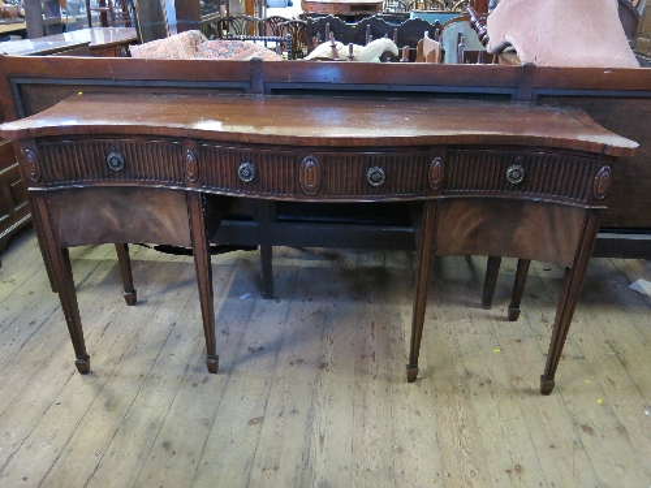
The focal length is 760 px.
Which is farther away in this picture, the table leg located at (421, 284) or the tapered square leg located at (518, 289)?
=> The tapered square leg is the more distant one.
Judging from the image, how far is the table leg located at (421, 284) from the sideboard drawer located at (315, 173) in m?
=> It's about 0.52m.
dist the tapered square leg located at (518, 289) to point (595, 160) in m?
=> Looks like 0.81m.
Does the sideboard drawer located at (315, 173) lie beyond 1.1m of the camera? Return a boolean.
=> True
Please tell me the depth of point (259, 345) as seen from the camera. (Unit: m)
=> Roughly 2.80m from the viewpoint.
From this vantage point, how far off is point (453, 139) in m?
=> Roughly 2.21m from the viewpoint.
